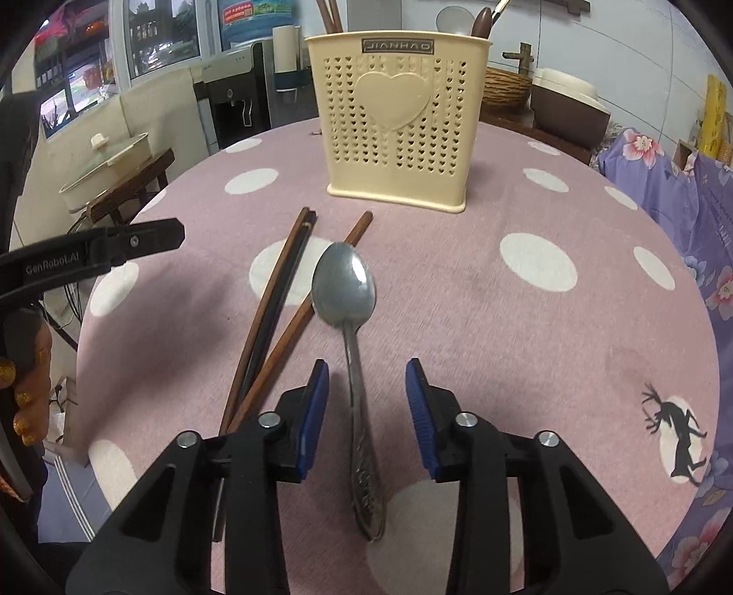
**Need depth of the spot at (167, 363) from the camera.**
141 millimeters

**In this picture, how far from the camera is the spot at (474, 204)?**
250 millimeters

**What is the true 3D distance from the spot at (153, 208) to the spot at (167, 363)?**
282 millimeters

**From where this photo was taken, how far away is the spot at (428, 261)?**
194 millimeters

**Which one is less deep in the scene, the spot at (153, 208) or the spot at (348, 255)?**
The spot at (348, 255)

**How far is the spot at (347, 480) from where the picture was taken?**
103 millimeters

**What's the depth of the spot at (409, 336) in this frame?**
153 millimeters

